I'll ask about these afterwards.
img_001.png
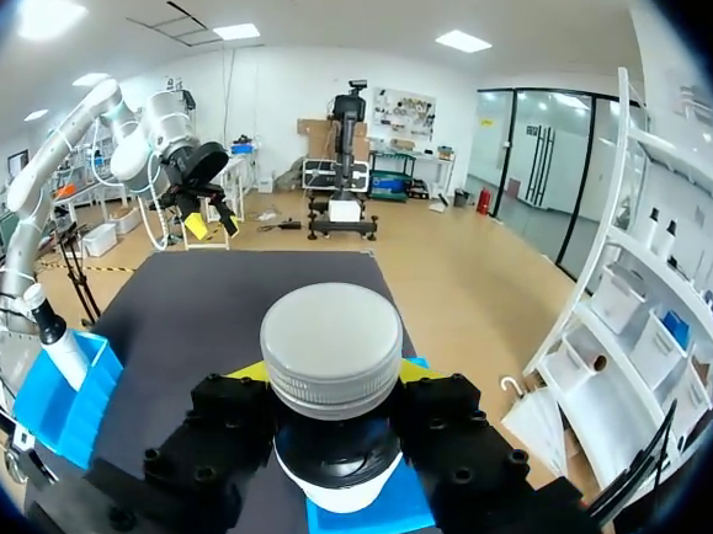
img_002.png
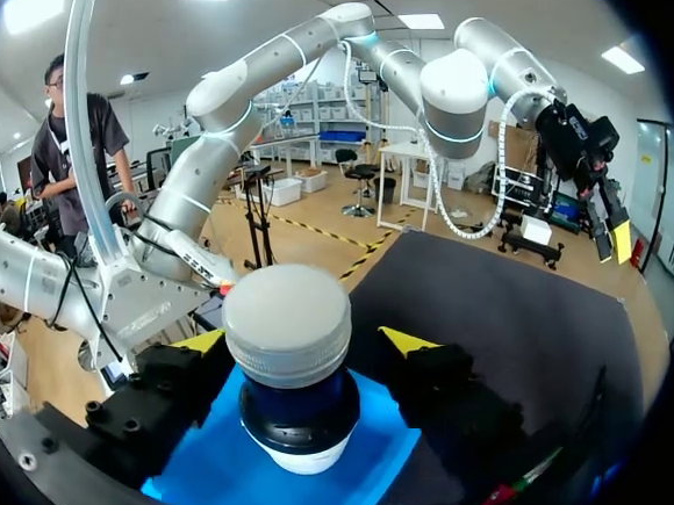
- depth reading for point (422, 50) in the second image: 280.6cm
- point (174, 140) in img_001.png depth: 34.6cm
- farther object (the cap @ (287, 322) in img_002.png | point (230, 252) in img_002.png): point (230, 252) in img_002.png
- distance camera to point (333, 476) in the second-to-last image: 7.6cm
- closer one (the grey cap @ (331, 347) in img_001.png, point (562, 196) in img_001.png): the grey cap @ (331, 347) in img_001.png
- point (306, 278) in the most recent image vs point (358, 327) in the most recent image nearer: point (306, 278) in the most recent image
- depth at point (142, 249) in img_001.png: 195.5cm
